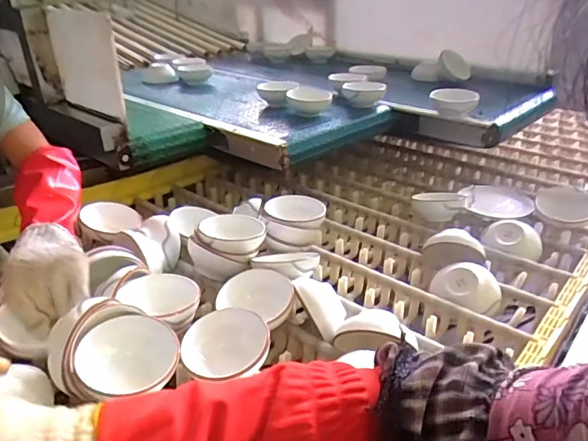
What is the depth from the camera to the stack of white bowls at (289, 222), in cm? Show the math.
Opposite edges: (259, 215), (326, 215)
True size parallel to the image plane ≈ 12.1 cm
Size in pixels = 326 - 259 = 67 px
Focal length ≈ 470 px
Distance = focal length · true size / size in pixels = 470 · 12.1 / 67 = 84.9 cm
